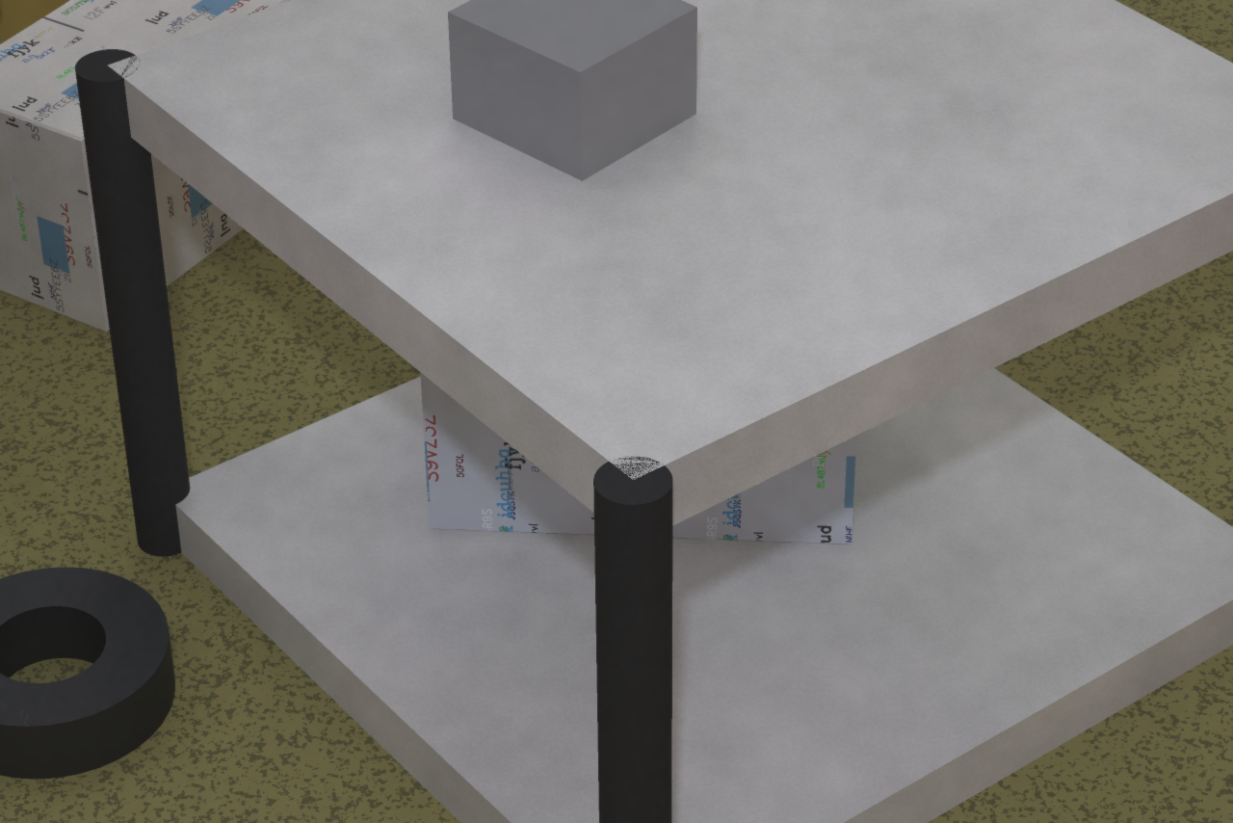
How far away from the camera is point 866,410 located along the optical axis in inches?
27.04

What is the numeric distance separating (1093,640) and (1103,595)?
0.065 ft

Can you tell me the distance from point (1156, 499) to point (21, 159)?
367 mm

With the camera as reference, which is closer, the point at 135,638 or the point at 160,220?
the point at 135,638

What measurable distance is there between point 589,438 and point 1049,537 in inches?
9.31

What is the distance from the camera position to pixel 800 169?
74.8 centimetres

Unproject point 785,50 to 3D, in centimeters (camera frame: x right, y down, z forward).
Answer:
(4.5, -9.5, 79.5)

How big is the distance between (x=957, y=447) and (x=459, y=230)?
22.1cm

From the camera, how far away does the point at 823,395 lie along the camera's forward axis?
674mm

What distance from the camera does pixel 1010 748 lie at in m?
0.797

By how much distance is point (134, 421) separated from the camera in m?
0.851

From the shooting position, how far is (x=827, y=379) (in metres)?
0.676

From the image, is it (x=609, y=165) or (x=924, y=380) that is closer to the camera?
(x=924, y=380)

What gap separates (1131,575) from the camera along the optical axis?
2.759 feet

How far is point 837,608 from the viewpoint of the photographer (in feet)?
2.726

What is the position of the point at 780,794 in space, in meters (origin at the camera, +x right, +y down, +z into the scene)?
(0.042, 0.098, 0.772)

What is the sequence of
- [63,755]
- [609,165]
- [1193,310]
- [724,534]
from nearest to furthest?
[609,165] → [63,755] → [724,534] → [1193,310]

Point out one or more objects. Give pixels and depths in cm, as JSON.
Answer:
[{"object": "block", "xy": [573, 75], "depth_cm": 72.8}]
